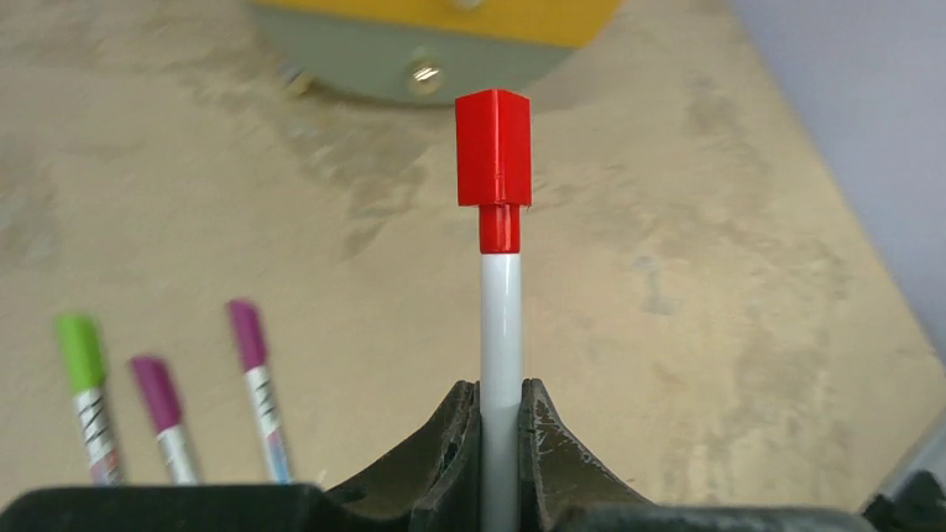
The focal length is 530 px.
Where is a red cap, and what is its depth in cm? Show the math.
Position in the image: (492, 111)
Edge pixels: (492, 90), (496, 253)
Apparent span = √((496 − 492)² + (253 − 90)²) = 163 px
Physical span ≈ 3.2 cm
Depth = focal length × physical span ÷ apparent span = 530 × 3.2 ÷ 163 = 10.4 cm
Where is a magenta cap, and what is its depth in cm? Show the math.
Position in the image: (147, 365)
Edge pixels: (144, 357), (172, 425)
Apparent span = √((172 − 144)² + (425 − 357)²) = 74 px
Physical span ≈ 3.9 cm
Depth = focal length × physical span ÷ apparent span = 530 × 3.9 ÷ 74 = 27.9 cm
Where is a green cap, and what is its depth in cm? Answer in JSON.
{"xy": [78, 334], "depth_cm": 26.7}
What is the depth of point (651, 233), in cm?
47.8
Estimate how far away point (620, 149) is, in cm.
49.8
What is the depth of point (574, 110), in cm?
48.9
